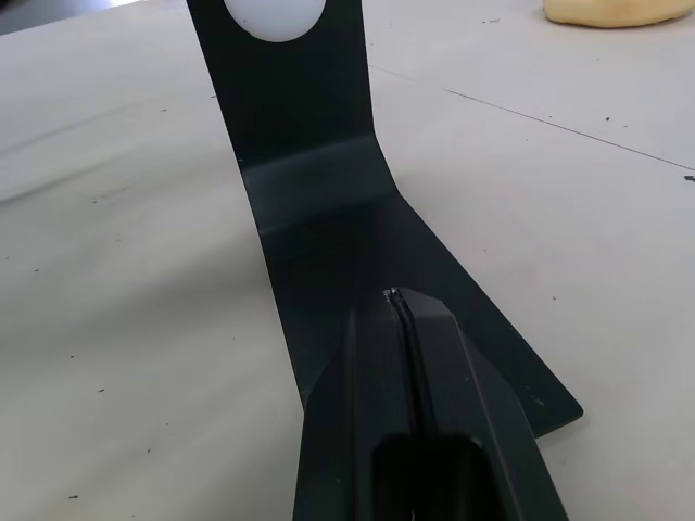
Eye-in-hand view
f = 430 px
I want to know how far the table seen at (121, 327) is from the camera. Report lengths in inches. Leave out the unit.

5.0

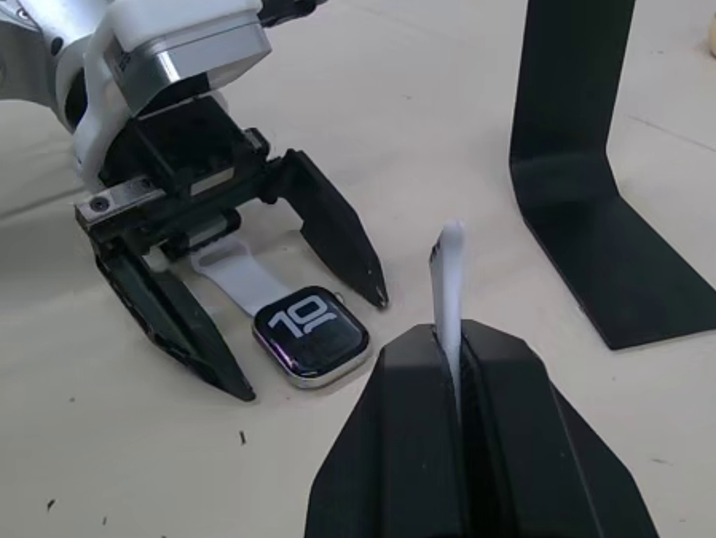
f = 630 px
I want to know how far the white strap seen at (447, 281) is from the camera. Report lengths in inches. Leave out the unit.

3.6

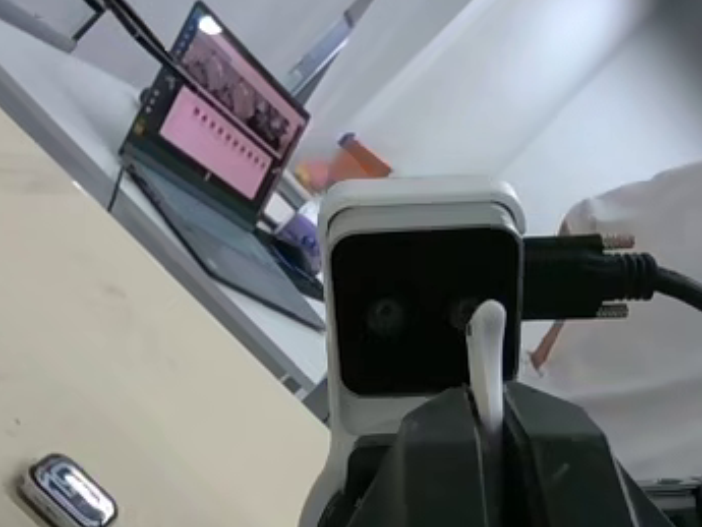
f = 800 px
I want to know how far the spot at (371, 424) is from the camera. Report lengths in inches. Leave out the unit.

7.1

